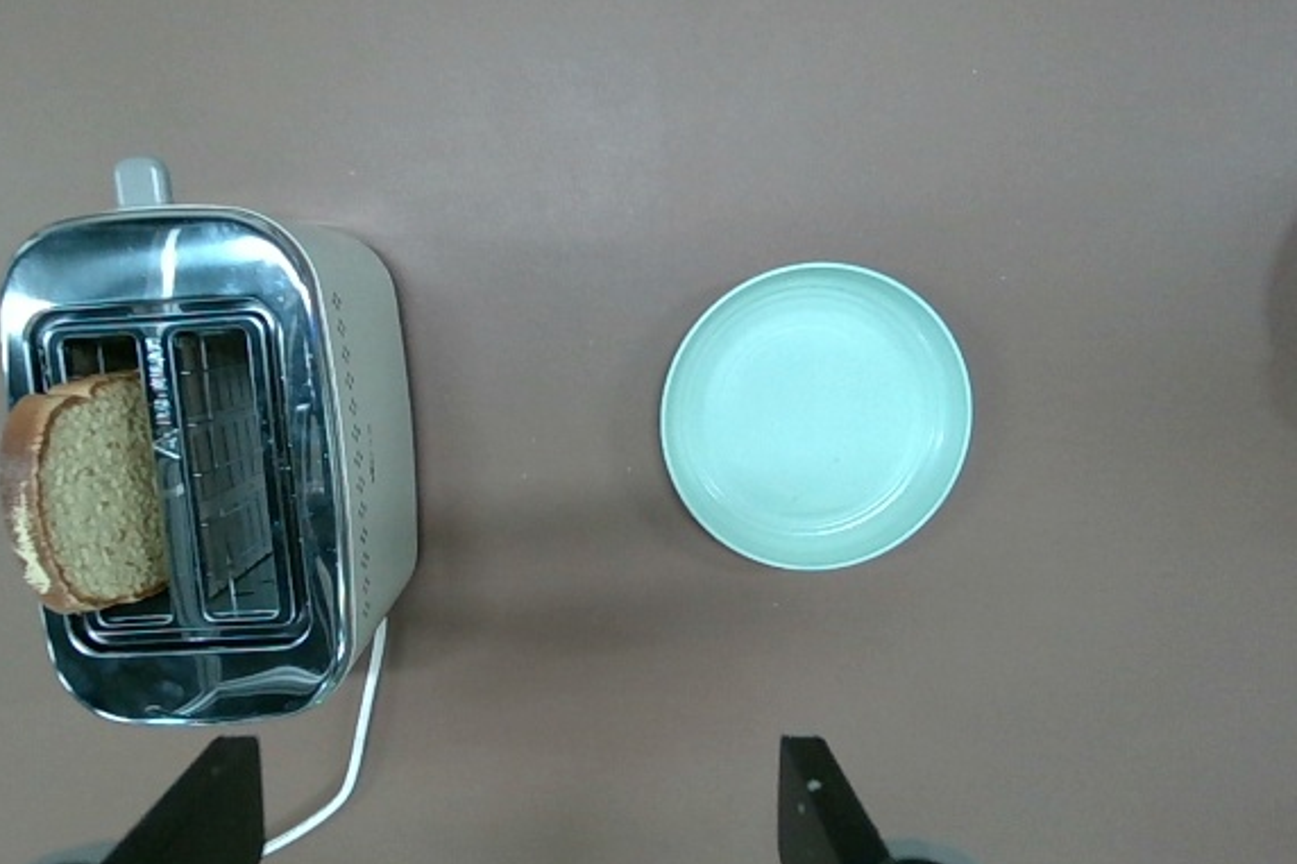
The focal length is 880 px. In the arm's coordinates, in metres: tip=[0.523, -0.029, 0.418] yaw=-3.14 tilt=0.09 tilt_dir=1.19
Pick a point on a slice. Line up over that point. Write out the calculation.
Slice: pixel (80, 493)
Spot straight below the gripper: (584, 408)
Gap right in the picture ≈ -0.217 m
Gap up in the picture ≈ -0.002 m
Picture right, in the arm's axes = (cos(yaw), sin(yaw)) = (cos(-3.14), sin(-3.14)) = (-1.000, -0.002)
Picture up, in the arm's axes = (-sin(yaw), cos(yaw)) = (0.002, -1.000)
Move = gap right * picture right + gap up * picture up = -0.217 * (-1.000, -0.002) + (-0.002) * (0.002, -1.000) = (0.217, 0.002) m
Target = tip + move = (0.523, -0.029) + (0.217, 0.002) = (0.740, -0.027) m
Length of the move = sqrt(0.217^2 + 0.002^2) = 0.217 m
Already lined up (within 0.02 m)? 0.217 >= 0.02, so no
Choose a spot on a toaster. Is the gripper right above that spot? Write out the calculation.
Toaster: pixel (257, 327)
Spot straight below the gripper: (584, 408)
Gap right in the picture ≈ -0.144 m
Gap up in the picture ≈ 0.068 m
Picture right, in the arm's axes = (cos(yaw), sin(yaw)) = (cos(-3.14), sin(-3.14)) = (-1.000, -0.002)
Picture up, in the arm's axes = (-sin(yaw), cos(yaw)) = (0.002, -1.000)
Move = gap right * picture right + gap up * picture up = -0.144 * (-1.000, -0.002) + 0.068 * (0.002, -1.000) = (0.144, -0.068) m
Target = tip + move = (0.523, -0.029) + (0.144, -0.068) = (0.667, -0.097) m
Length of the move = sqrt(0.144^2 + (-0.068)^2) = 0.159 m
Lined up (within 0.02 m)? 0.159 >= 0.02, so no
